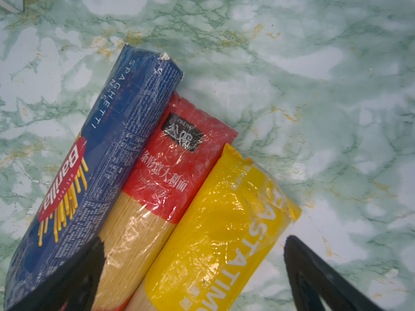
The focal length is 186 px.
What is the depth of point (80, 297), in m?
0.080
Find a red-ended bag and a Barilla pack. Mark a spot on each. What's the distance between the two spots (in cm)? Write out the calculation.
Red-ended bag: at (171, 163), depth ≈ 17.1 cm
Barilla pack: at (90, 174), depth ≈ 16.1 cm
Gap in the image plane ≈ 7.0 cm
Depth gap = 17.1 - 16.1 = 1.0 cm
Distance = √(gap in the image plane² + depth gap²) = √(7.0² + 1.0²) = 7.1 cm
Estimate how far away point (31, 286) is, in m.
0.161
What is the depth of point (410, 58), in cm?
16.7
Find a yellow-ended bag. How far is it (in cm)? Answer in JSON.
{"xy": [228, 223], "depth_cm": 16.1}
